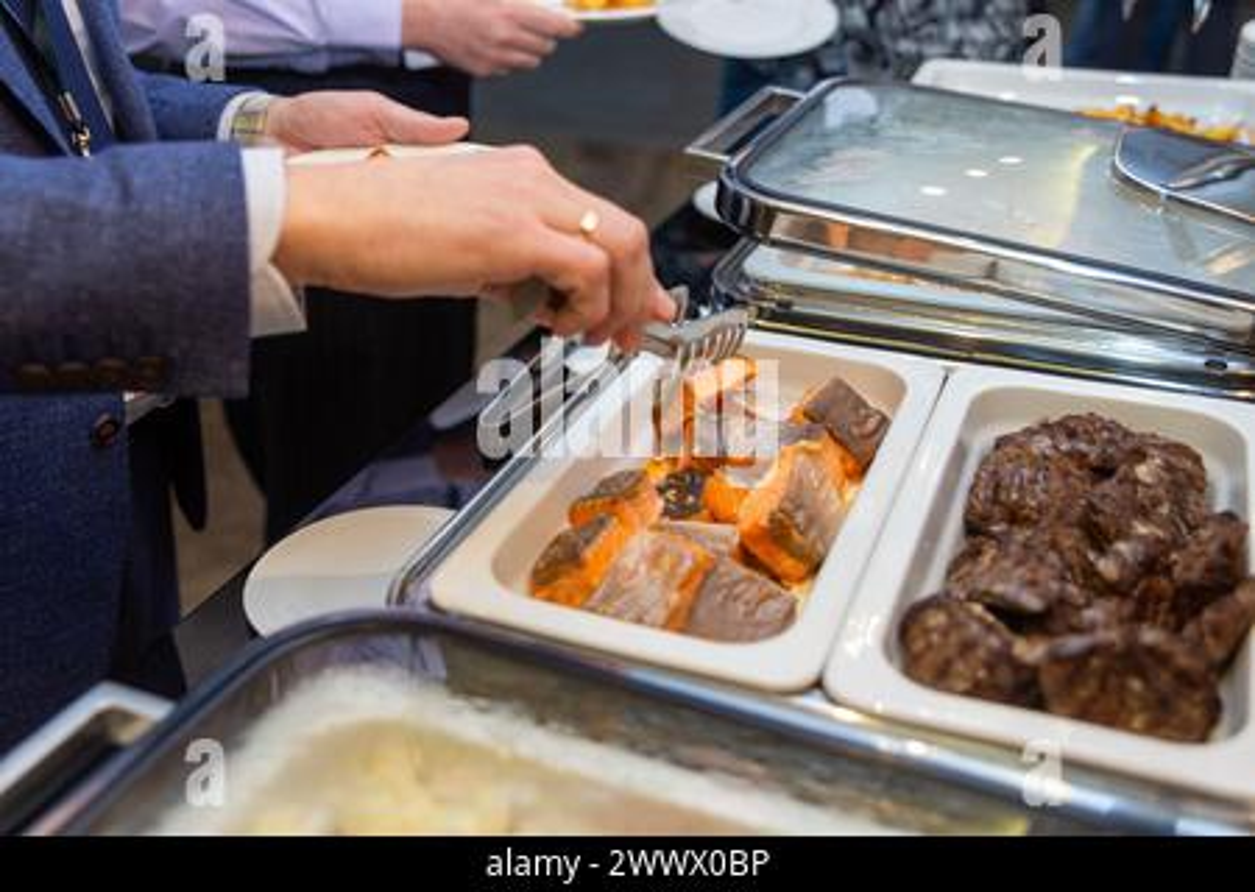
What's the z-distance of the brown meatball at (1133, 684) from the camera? Approximately 1014 mm.
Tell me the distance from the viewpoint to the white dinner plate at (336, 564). Roughly 1160 mm.
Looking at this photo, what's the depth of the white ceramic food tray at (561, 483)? About 1202 mm.
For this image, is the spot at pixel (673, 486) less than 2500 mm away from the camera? Yes
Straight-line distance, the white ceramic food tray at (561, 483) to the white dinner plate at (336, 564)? I'd say 137 mm.
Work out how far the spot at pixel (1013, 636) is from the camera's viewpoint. I'd estimate 1052 mm.
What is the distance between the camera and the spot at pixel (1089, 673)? 1013 mm or so.
